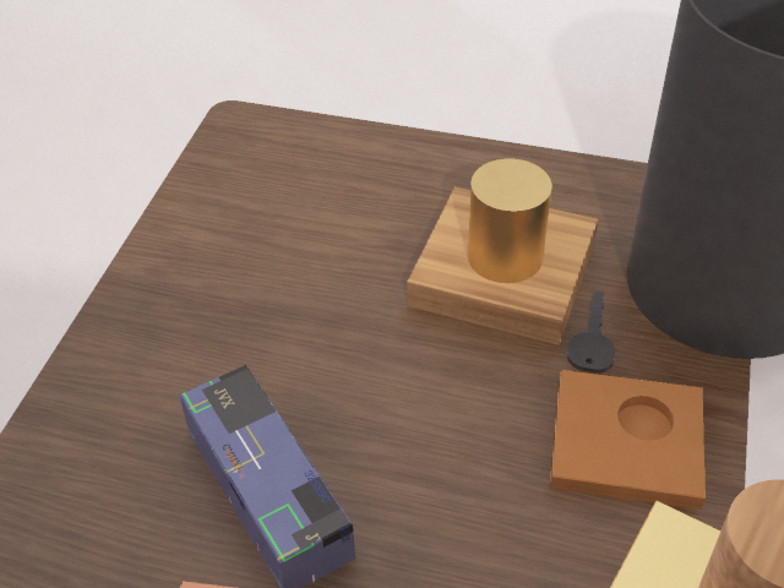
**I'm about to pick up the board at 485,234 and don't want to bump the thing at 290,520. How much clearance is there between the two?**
about 0.100 metres

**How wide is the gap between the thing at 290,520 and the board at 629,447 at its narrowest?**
about 0.095 metres

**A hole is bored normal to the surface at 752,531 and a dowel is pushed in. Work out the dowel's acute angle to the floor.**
about 90°

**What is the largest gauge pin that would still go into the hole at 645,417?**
about 0.026 metres

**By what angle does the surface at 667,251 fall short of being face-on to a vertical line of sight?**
about 90°

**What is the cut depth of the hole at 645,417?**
about 0.007 metres

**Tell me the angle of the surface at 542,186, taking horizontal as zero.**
about 0°

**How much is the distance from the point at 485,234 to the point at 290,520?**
about 0.176 metres

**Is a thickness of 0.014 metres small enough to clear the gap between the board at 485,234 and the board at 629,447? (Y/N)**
Y

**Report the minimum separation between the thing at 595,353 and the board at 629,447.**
about 0.008 metres

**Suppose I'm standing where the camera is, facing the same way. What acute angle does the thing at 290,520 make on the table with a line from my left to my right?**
about 59°

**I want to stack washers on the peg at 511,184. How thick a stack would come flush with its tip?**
about 0.050 metres

